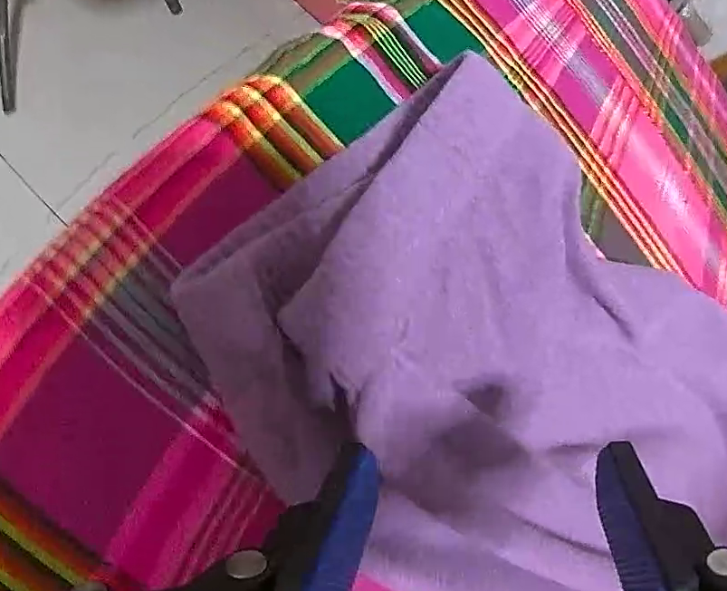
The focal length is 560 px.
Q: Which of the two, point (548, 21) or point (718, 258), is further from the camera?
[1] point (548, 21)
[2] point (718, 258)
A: [2]
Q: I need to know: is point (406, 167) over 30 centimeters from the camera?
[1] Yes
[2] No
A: [2]
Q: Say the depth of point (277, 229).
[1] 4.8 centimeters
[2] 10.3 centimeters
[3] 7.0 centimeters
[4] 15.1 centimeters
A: [4]
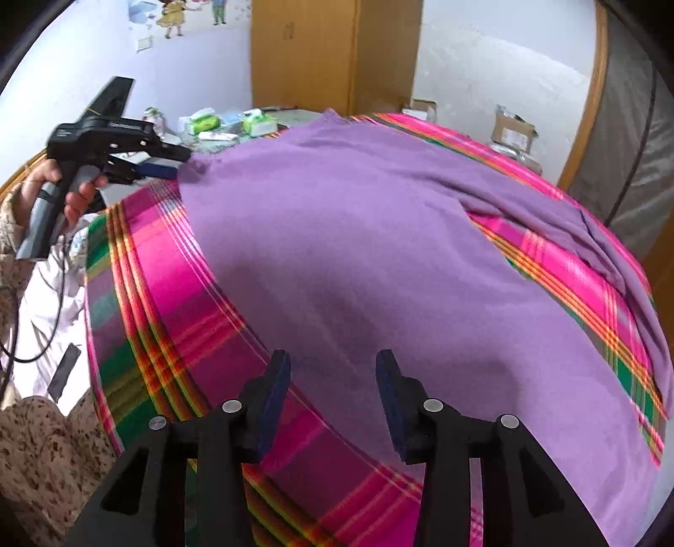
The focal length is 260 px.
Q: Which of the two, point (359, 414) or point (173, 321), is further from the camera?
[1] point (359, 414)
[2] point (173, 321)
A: [2]
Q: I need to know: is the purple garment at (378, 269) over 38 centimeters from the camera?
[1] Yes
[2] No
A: [2]
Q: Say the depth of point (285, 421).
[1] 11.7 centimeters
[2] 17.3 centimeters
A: [1]
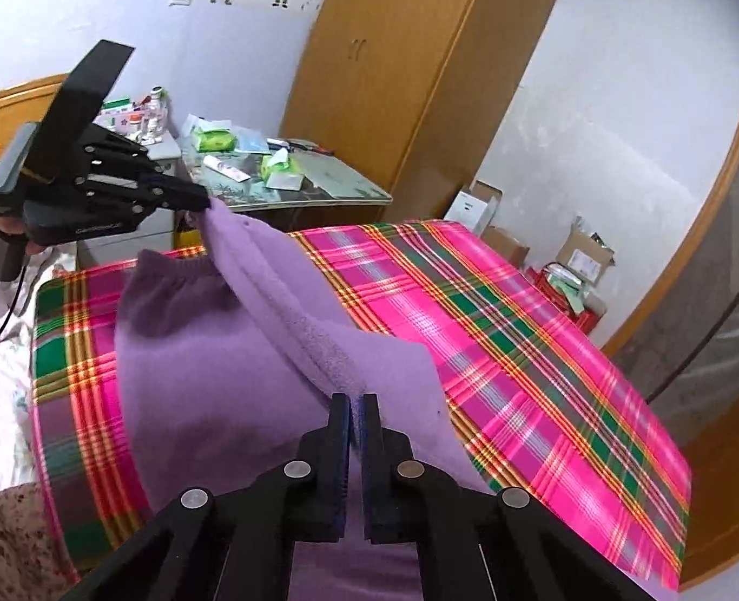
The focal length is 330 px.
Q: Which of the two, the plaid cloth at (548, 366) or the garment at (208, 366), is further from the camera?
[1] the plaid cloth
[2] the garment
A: [1]
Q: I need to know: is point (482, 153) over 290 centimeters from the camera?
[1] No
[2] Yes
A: [1]
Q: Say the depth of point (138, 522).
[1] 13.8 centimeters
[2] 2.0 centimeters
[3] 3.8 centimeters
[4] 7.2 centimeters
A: [1]
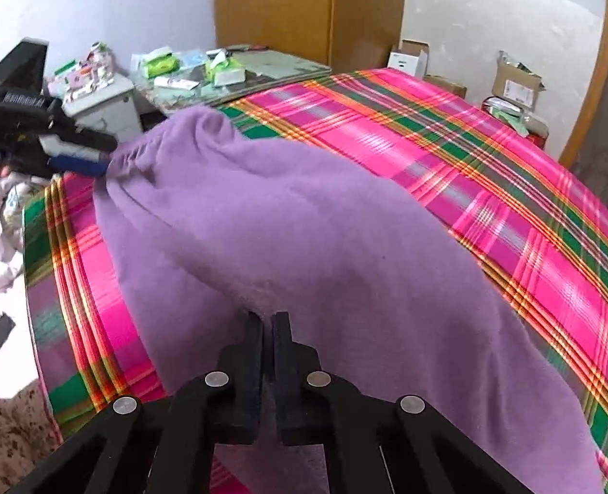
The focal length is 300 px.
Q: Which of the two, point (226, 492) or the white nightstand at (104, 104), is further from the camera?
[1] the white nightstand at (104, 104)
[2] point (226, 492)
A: [1]
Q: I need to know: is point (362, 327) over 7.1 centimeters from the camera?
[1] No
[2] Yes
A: [2]
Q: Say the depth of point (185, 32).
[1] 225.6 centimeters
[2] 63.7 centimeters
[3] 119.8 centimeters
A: [3]
